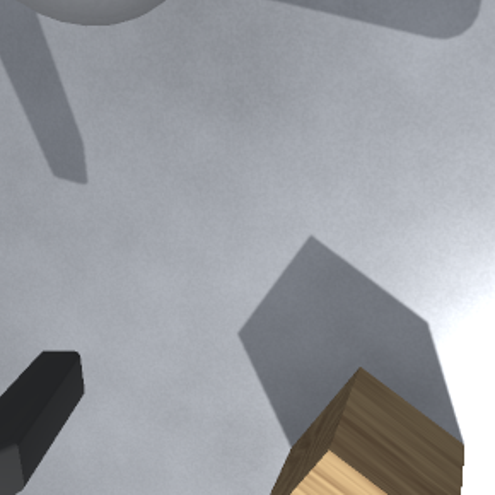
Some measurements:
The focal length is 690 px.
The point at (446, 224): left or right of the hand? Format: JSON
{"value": "right"}

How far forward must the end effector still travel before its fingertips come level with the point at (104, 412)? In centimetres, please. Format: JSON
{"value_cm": 3.5}

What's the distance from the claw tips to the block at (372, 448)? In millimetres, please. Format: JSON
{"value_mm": 18}

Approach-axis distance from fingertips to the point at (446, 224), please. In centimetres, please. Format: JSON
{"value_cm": 1.9}

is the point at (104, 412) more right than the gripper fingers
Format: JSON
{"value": false}

